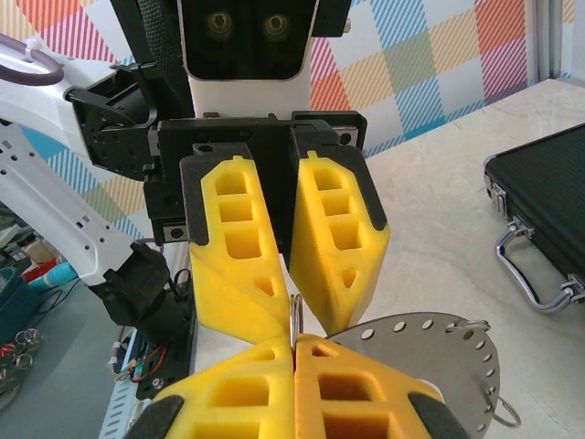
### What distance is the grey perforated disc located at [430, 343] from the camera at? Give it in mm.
107 millimetres

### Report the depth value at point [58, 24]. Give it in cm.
57.8 centimetres

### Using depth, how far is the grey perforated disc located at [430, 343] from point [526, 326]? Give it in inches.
11.6 inches

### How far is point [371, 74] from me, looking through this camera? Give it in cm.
67.5 centimetres

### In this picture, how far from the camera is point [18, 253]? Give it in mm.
1105 millimetres

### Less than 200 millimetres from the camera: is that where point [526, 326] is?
no

